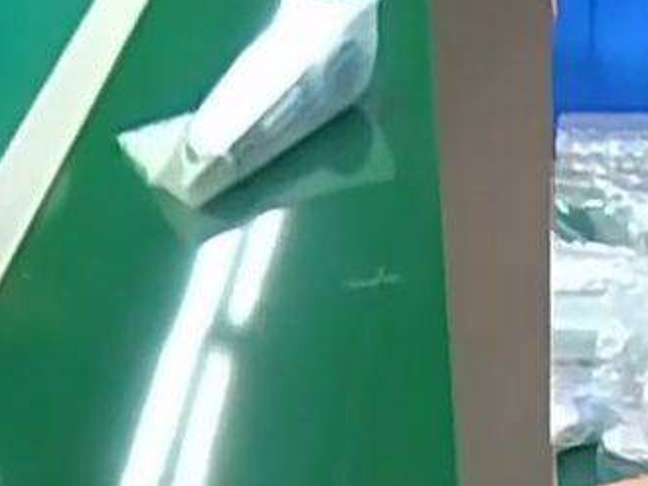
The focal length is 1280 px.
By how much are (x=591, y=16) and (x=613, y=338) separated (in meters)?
0.288

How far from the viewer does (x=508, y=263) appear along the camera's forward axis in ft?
1.799

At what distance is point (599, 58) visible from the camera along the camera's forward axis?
0.859m

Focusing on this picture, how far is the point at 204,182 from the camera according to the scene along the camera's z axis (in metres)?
0.864

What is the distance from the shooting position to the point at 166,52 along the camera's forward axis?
4.583 ft

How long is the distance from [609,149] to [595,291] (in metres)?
0.143

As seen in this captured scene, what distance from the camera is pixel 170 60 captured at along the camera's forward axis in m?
1.405

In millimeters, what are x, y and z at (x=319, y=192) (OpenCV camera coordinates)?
(-3, -38, 984)

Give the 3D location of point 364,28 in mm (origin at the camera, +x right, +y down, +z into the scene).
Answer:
(29, -151, 907)

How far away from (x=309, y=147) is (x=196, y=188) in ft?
0.362

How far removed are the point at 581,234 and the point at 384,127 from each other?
24.9 cm

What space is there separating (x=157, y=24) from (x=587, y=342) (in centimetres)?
81.7

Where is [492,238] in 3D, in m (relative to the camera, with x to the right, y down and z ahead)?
(0.071, -0.002, 0.537)

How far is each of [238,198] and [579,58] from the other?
25.6cm

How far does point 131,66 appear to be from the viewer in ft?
4.580

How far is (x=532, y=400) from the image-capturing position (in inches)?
23.76

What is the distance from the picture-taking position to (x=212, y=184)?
2.859ft

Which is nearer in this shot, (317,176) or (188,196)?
(188,196)

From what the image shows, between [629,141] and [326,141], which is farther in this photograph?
[326,141]

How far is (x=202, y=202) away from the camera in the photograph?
2.880 ft
